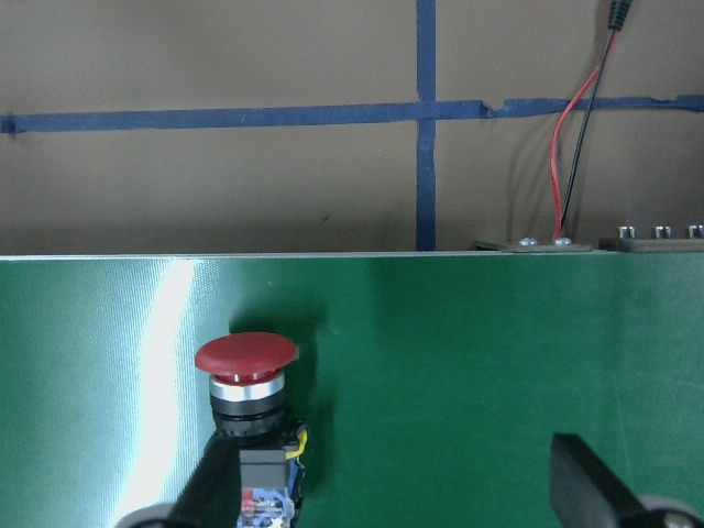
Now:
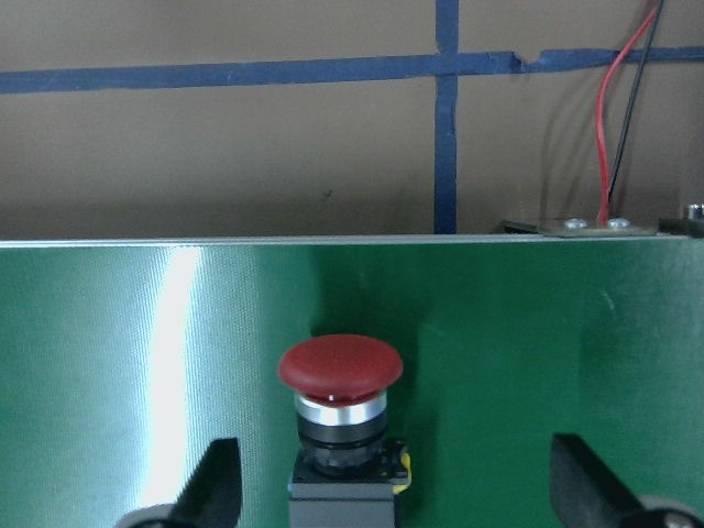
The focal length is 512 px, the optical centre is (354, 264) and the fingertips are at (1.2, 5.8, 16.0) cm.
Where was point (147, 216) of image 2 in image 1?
[167, 235]
